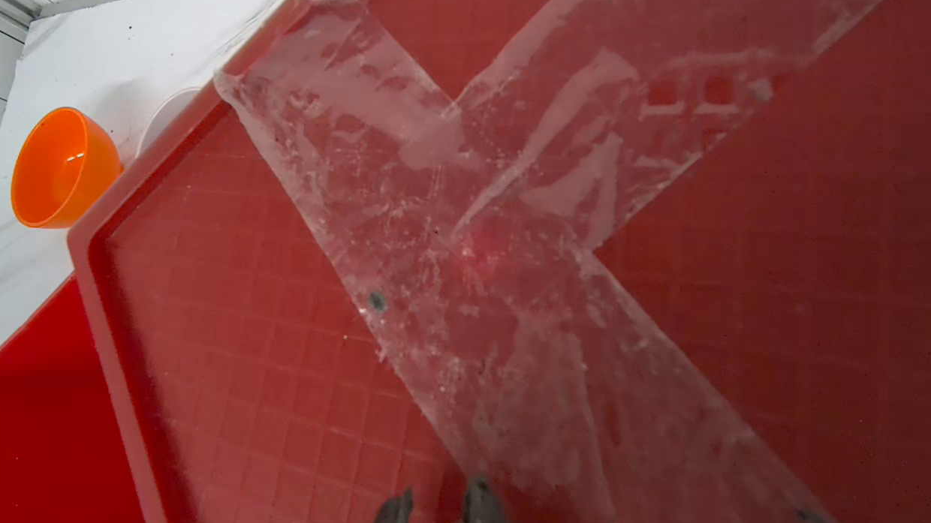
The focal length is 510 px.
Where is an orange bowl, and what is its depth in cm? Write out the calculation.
Pixel: (48, 179)
Endpoints: (16, 216), (99, 127)
Size in pixels = sqrt((99 - 16)^2 + (216 - 127)^2) = 122 px
Actual size ≈ 11.3 cm
Depth = focal length * actual size / size in pixels = 510 * 11.3 / 122 = 47.2 cm
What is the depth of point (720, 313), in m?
0.093
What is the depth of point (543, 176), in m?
0.111
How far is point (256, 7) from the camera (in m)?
0.512
